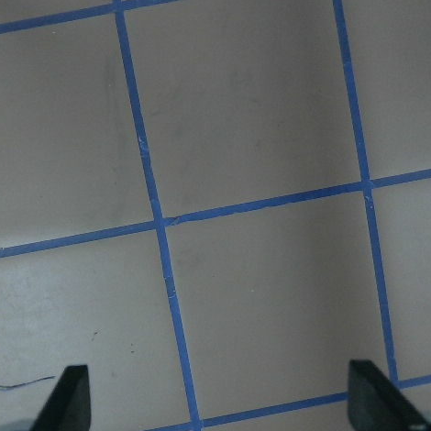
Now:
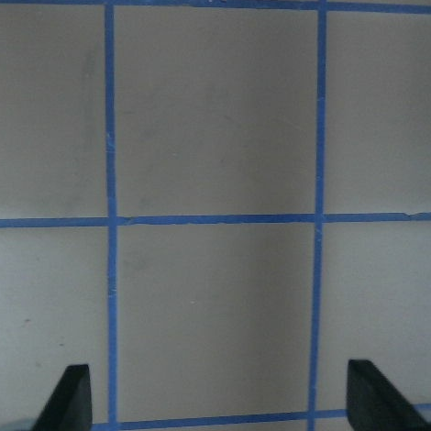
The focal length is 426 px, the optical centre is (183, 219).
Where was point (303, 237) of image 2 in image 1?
[354, 207]
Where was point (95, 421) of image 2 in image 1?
[178, 421]
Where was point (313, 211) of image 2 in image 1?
[359, 179]
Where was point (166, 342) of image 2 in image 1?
[232, 334]
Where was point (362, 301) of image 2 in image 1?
[427, 261]
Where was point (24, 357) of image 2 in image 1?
[97, 369]
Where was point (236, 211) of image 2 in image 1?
[280, 192]
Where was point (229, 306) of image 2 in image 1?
[290, 289]
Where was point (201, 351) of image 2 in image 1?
[269, 338]
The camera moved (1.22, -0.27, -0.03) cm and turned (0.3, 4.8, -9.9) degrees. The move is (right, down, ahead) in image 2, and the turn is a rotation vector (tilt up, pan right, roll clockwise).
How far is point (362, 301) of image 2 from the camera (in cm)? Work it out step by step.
In image 1: (427, 261)
Lens distortion: small
Without the rotation = (427, 261) rotated by (-0.3, -4.8, 9.9) degrees = (372, 298)
Disparity in x = 372 - 362 = 10 px
Pixels from centre = 372 - 183 = 189 px
Depth = (focal length × move right - pixels from centre × move ahead) / disparity = (426 × 1.22 - 189 × (-0.03)) / 10 = (519.72 - (-5.67)) / 10 = 525.39 / 10 = 52.5 cm
